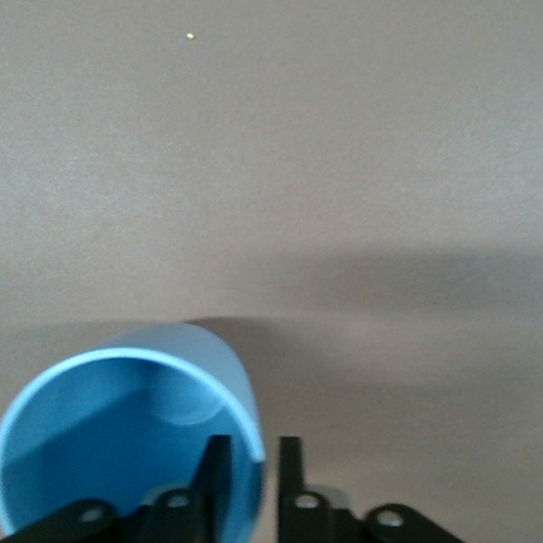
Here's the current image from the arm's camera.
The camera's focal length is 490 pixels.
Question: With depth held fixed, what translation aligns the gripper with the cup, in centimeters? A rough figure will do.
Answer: Left: 6cm, then up: 1cm.

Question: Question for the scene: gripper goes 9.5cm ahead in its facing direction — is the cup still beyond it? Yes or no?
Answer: No.

